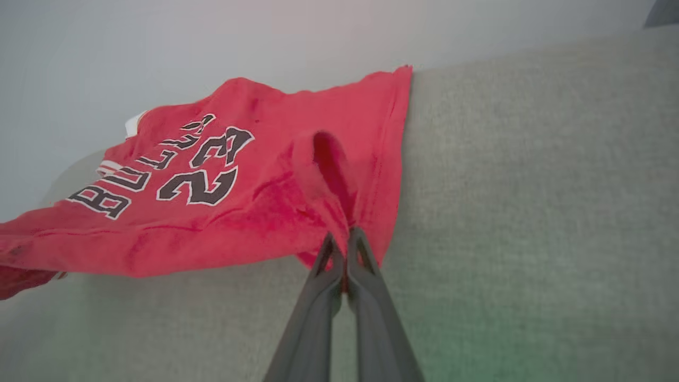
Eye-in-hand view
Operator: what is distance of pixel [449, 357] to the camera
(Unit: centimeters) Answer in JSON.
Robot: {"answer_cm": 12.4}
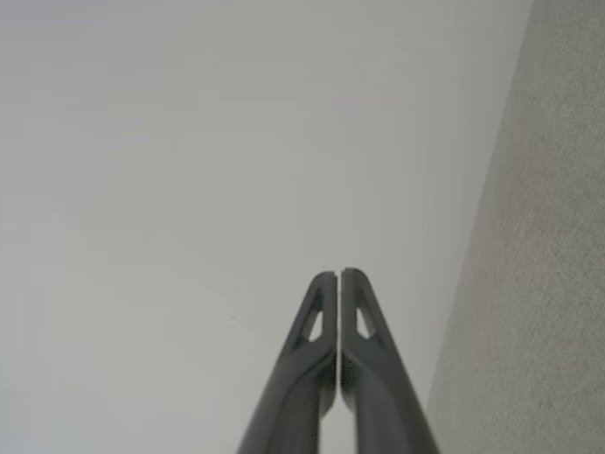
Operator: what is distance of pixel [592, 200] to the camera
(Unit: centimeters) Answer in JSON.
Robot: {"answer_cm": 21.3}
